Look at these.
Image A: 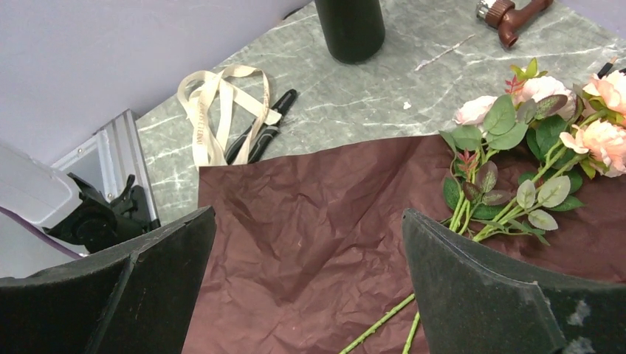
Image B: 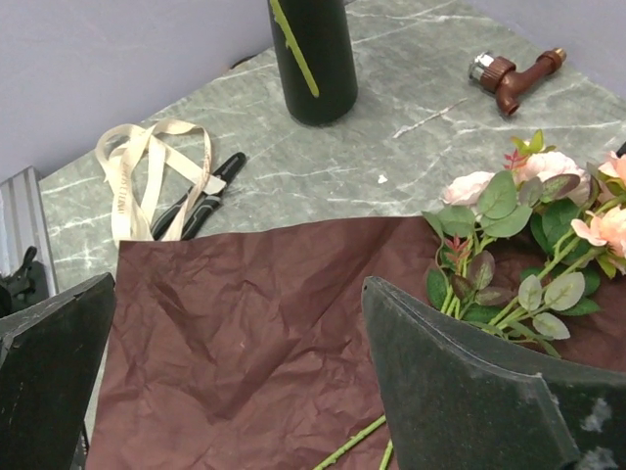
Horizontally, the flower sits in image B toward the right.
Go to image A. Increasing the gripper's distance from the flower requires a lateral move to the left.
